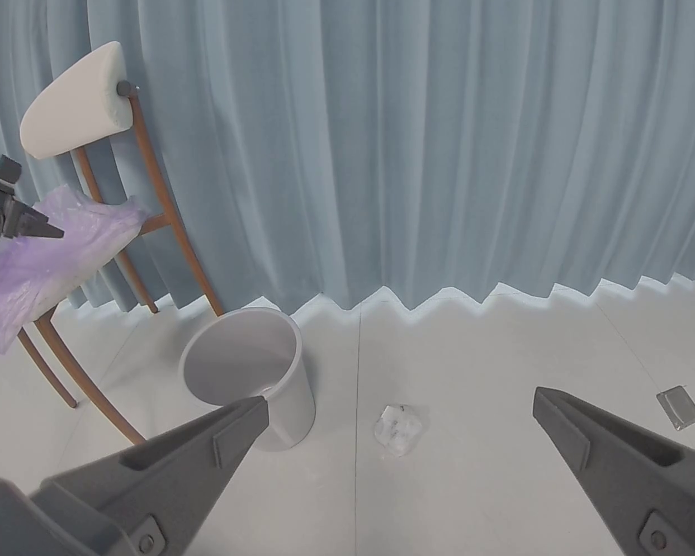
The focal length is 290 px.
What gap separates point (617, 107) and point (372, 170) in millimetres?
608

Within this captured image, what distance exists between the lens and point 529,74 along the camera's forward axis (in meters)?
0.419

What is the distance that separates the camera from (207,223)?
0.728m

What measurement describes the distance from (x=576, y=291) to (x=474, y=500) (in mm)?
697

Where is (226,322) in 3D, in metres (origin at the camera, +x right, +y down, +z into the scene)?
(-0.248, 0.091, 0.581)

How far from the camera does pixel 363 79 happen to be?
518mm

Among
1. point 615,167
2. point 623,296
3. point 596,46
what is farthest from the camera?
point 623,296

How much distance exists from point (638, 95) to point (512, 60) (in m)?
0.337

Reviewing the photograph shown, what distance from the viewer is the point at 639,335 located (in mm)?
560

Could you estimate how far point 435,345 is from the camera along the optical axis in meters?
0.717

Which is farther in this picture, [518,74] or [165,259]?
[165,259]

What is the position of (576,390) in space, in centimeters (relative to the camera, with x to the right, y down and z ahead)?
(52.3, 27.8, 52.5)

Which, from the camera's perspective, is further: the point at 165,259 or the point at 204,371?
the point at 165,259

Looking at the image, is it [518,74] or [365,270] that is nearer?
[518,74]

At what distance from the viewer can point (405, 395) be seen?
2.053ft

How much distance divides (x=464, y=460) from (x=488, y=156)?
2.112ft

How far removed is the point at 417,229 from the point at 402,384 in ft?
1.193

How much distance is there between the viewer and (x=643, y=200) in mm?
515

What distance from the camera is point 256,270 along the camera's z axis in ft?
2.928

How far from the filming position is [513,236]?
0.681m

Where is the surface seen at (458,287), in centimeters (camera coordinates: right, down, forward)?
(32.9, 3.1, 82.7)

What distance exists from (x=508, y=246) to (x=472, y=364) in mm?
330

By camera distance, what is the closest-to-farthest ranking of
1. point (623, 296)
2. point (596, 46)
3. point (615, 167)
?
1. point (596, 46)
2. point (615, 167)
3. point (623, 296)
